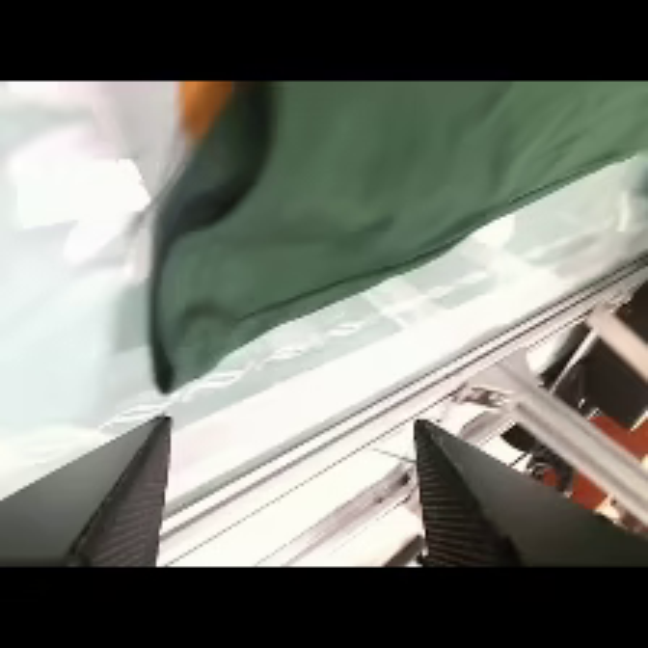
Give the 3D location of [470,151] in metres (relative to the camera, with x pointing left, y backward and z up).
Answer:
(-0.065, -0.271, 0.072)

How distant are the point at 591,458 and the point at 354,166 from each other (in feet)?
0.887

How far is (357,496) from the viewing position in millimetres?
464

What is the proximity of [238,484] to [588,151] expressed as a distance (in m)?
0.239

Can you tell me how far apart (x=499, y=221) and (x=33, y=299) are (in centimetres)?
24.1

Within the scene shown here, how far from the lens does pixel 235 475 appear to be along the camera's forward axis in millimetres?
312

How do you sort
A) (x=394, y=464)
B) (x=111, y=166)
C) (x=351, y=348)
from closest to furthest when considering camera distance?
(x=111, y=166)
(x=351, y=348)
(x=394, y=464)

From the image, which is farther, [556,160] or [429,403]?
[429,403]

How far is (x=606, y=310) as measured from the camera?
1.848 feet

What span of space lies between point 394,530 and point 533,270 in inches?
11.49

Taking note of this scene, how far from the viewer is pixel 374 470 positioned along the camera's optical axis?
454 mm

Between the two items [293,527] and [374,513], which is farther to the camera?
[374,513]

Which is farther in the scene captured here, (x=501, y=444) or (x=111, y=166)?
(x=501, y=444)

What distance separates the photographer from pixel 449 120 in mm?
248

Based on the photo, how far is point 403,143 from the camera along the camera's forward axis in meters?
0.237

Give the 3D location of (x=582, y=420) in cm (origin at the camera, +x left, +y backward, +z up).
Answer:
(-17.2, -42.4, -5.2)

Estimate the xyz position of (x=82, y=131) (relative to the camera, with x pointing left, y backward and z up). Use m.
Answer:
(0.047, -0.149, 0.044)

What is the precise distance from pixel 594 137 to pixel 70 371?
28.0cm

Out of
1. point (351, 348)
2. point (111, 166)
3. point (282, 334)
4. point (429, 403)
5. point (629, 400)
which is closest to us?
point (111, 166)

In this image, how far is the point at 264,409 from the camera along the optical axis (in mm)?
288

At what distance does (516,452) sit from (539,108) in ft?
1.579

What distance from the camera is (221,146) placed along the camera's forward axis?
17.8 centimetres

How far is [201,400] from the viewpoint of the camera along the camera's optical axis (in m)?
0.249
